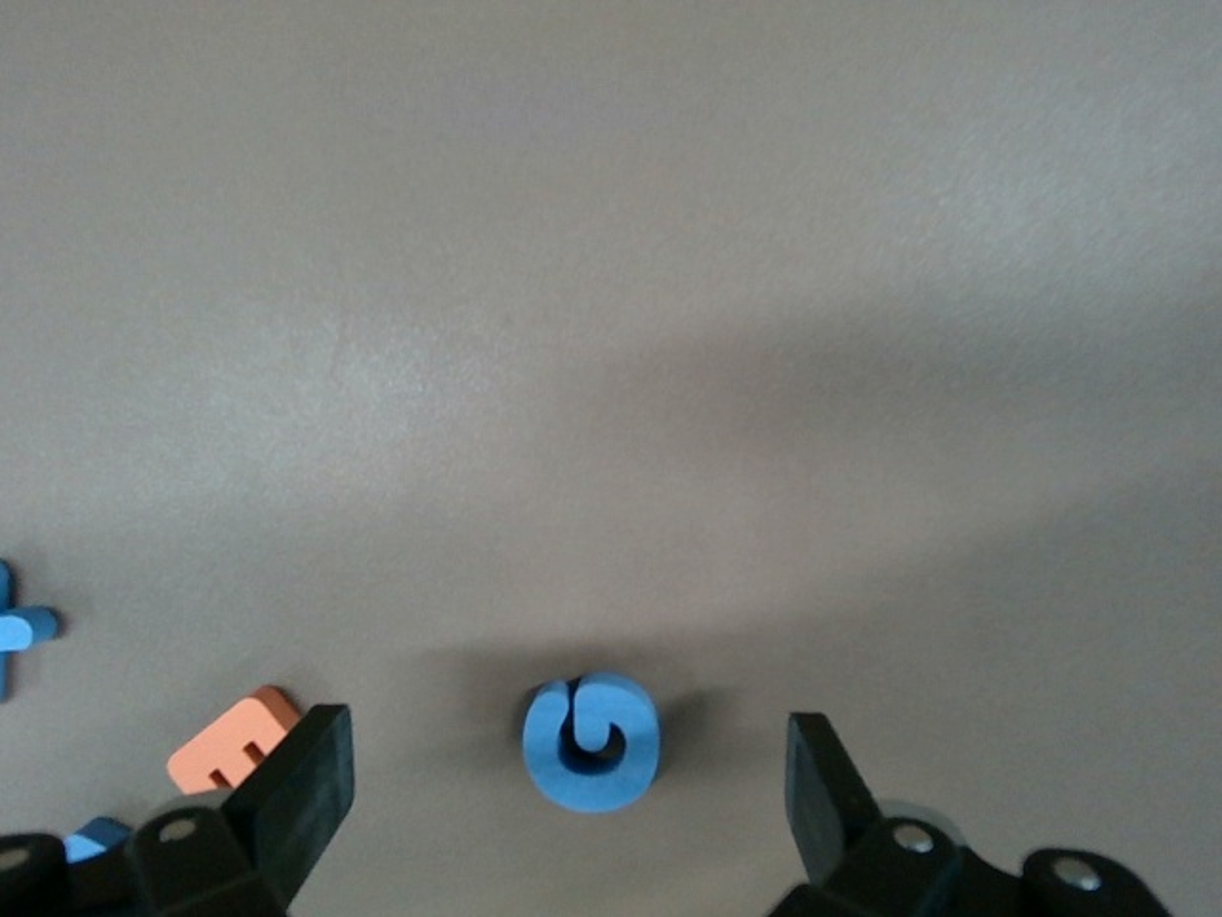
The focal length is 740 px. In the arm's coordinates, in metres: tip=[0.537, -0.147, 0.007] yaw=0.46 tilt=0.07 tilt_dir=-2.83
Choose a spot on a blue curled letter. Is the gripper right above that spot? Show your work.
Blue curled letter: pixel (569, 726)
Where the gripper would land: (574, 733)
Offset right in the image ≈ -0.001 m
Offset up in the image ≈ 0.000 m
Image right, in the arm's axes = (cos(yaw), sin(yaw)) = (cos(0.46), sin(0.46)) = (0.896, 0.444)
Image up, in the arm's axes = (-sin(yaw), cos(yaw)) = (-0.444, 0.896)
Move = offset right · image right + offset up · image up = -0.001 · (0.896, 0.444) + 0.000 · (-0.444, 0.896) = (-0.001, 0.000) m
Target = tip + move = (0.537, -0.147) + (-0.001, 0.000) = (0.536, -0.147) m
Distance to move = √((-0.001)² + 0.000²) = 0.001 m
Lined up (within 0.02 m)? 0.001 < 0.02, so yes
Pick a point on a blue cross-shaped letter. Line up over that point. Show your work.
Blue cross-shaped letter: pixel (23, 625)
Where the gripper would land: (574, 733)
Offset right in the image ≈ -0.134 m
Offset up in the image ≈ 0.025 m
Image right, in the arm's axes = (cos(yaw), sin(yaw)) = (cos(0.46), sin(0.46)) = (0.896, 0.444)
Image up, in the arm's axes = (-sin(yaw), cos(yaw)) = (-0.444, 0.896)
Move = offset right · image right + offset up · image up = -0.134 · (0.896, 0.444) + 0.025 · (-0.444, 0.896) = (-0.131, -0.037) m
Target = tip + move = (0.537, -0.147) + (-0.131, -0.037) = (0.406, -0.184) m
Distance to move = √((-0.131)² + (-0.037)²) = 0.136 m
Lined up already (within 0.02 m)? 0.136 ≥ 0.02, so no
